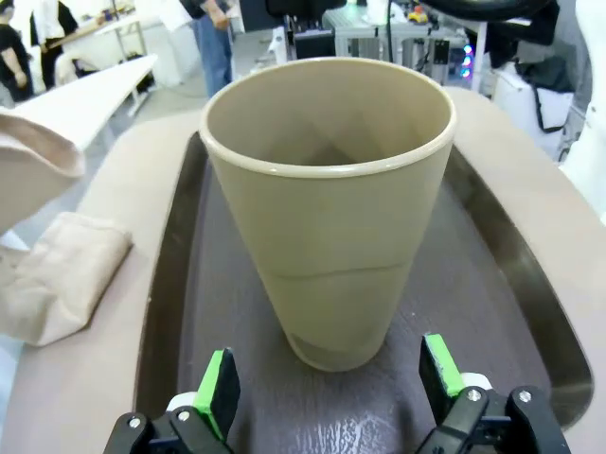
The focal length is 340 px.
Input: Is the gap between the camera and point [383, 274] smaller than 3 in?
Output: No.
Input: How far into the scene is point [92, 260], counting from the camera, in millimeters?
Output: 286 mm.
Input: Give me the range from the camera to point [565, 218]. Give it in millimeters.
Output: 282 mm.
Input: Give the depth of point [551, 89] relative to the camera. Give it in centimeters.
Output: 146.0 cm.
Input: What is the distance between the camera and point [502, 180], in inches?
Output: 13.0 in.
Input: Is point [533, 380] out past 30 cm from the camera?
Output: No.
